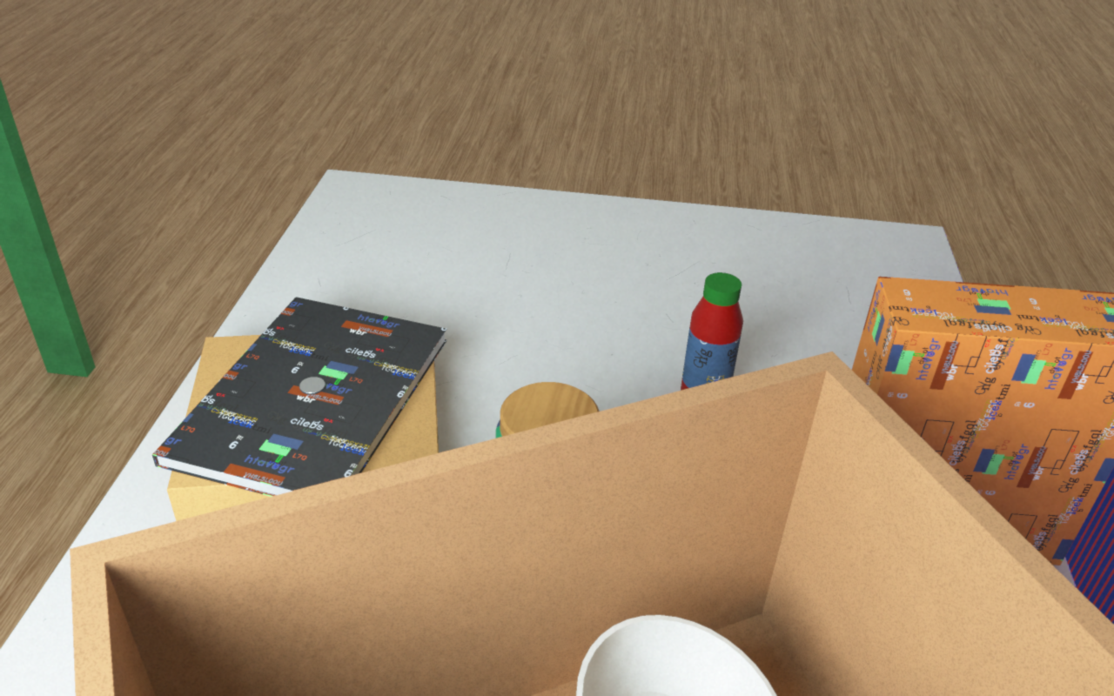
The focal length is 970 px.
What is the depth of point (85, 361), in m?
1.791
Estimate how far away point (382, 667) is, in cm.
53.5
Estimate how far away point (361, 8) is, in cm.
345.4
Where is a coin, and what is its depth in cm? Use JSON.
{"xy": [312, 385], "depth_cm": 77.0}
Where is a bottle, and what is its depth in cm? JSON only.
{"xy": [714, 332], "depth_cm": 79.5}
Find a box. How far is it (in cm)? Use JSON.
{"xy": [1003, 391], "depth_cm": 62.2}
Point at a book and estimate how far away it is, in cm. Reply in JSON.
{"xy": [293, 425], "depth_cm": 73.6}
